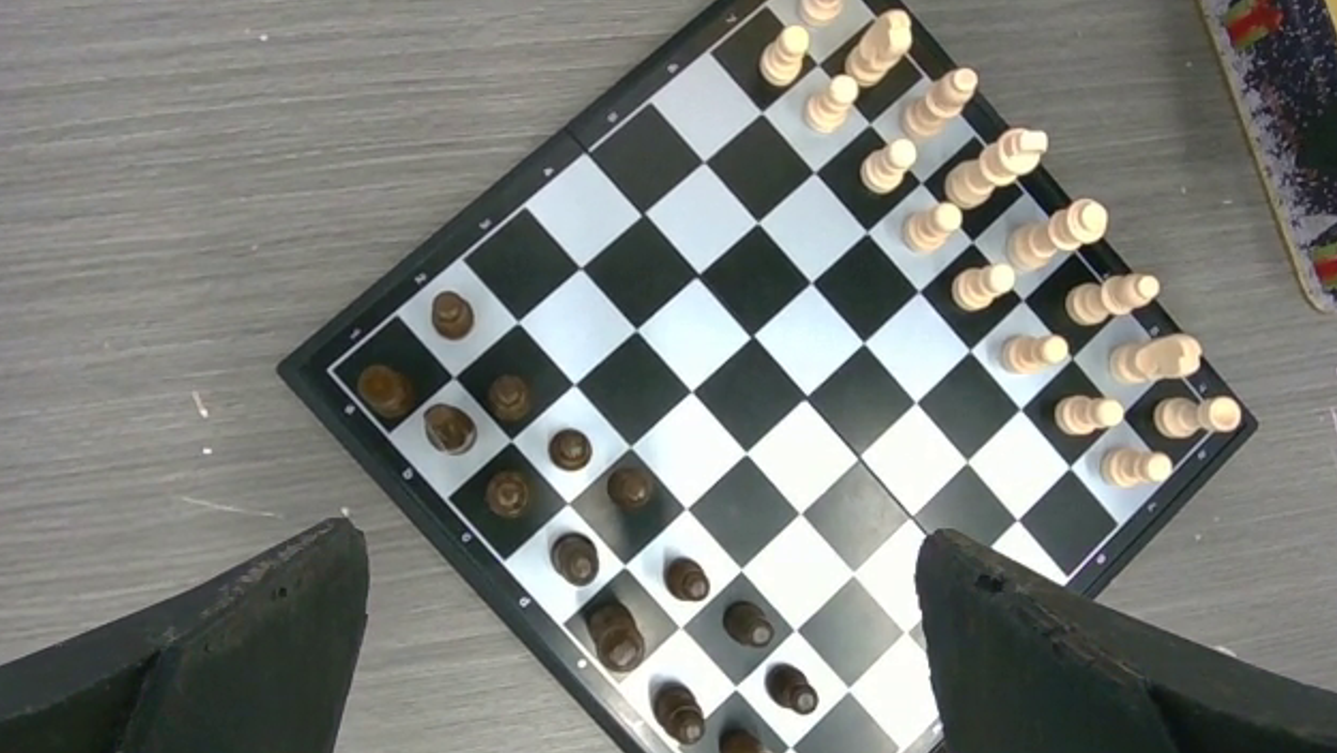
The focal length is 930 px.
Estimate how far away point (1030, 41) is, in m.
0.399
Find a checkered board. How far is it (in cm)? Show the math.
Pixel: (726, 328)
Opposite edges: (528, 644), (1047, 175)
Apparent span = √((1047 − 528)² + (644 − 175)²) = 700 px
Actual span ≈ 28.1 cm
Distance from the camera = focal length × actual span / apparent span = 930 × 28.1 / 700 = 37.3 cm
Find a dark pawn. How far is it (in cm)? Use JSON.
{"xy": [386, 388], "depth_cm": 31.0}
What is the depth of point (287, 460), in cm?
34.9
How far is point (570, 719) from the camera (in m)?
0.358
